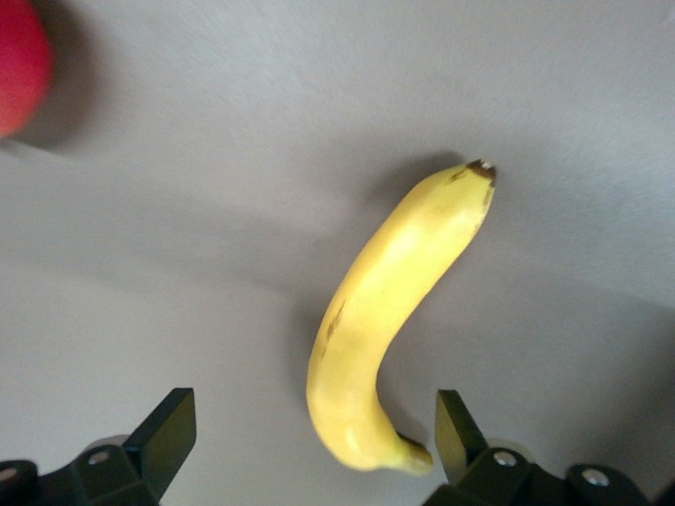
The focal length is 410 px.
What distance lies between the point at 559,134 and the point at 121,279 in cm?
24.8

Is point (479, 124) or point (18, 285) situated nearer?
point (479, 124)

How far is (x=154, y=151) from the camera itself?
212 mm

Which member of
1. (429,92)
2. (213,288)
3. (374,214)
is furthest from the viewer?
(213,288)

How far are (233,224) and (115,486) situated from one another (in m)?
0.15

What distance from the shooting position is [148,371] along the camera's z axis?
0.854 feet

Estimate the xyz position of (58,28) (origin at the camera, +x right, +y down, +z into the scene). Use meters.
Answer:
(-0.137, -0.111, 0.196)

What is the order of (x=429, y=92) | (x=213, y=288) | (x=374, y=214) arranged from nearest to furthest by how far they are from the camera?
1. (x=429, y=92)
2. (x=374, y=214)
3. (x=213, y=288)

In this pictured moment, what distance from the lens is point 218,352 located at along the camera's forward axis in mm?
251

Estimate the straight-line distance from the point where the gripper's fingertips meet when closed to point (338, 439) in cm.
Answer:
7.3

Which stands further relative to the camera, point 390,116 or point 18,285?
point 18,285

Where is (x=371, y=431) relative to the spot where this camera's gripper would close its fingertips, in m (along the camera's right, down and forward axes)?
(0.028, 0.035, 0.064)

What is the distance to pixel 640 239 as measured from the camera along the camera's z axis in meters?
0.20

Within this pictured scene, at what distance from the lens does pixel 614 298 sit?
0.22 m

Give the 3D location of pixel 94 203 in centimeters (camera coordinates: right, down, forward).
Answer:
(-13.7, -3.0, 22.5)

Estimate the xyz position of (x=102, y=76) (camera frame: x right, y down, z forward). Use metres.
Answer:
(-0.119, -0.090, 0.202)

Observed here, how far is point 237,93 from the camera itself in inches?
7.84

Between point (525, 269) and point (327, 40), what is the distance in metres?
0.15

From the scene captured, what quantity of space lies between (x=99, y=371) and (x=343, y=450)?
166mm

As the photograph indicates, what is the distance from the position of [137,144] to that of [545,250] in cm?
22.0

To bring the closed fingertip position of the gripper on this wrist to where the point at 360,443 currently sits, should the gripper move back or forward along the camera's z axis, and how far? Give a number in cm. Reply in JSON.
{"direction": "forward", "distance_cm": 6.4}

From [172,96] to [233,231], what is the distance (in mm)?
74

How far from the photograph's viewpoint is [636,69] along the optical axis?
0.18 meters

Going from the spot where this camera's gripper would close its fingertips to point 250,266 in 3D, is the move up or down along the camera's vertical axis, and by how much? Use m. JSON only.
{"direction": "up", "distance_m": 0.057}

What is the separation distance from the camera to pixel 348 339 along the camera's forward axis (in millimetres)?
201

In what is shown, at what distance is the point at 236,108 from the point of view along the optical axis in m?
0.20
